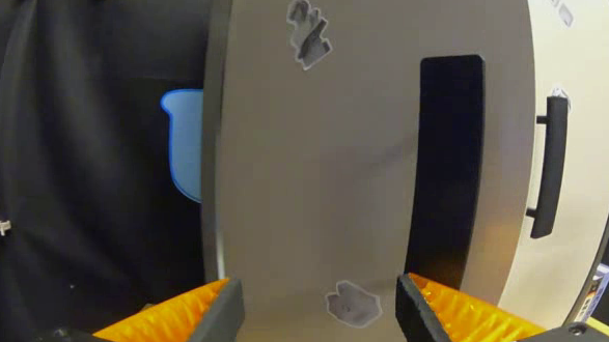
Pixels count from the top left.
Estimate how far from the lens the spot at pixel (148, 141) is. [cm]
76.4
Report the depth value at the spot at pixel (197, 136). [cm]
78.7
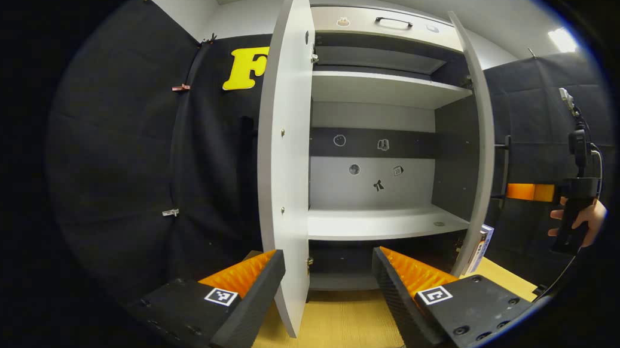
Estimate how far from the lens the spot at pixel (361, 175) is. [cm]
69.3
Report the depth value at the spot at pixel (295, 57). [cm]
22.3
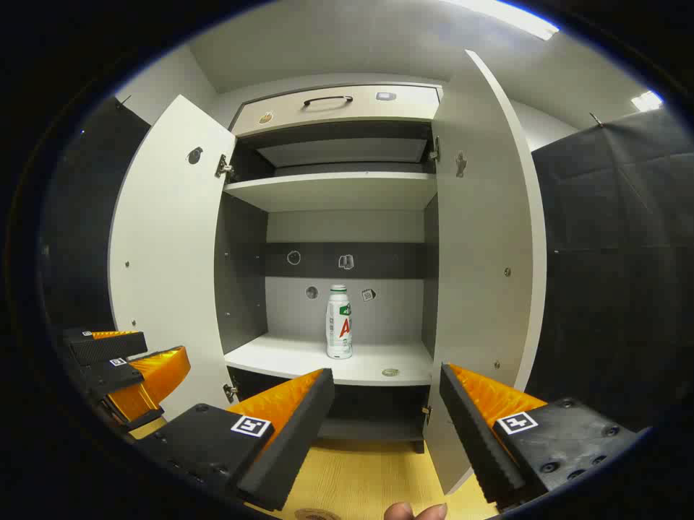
Estimate how far from the lens the spot at pixel (543, 321) is. [cm]
73.2
Report the depth value at the spot at pixel (480, 357). [cm]
20.0
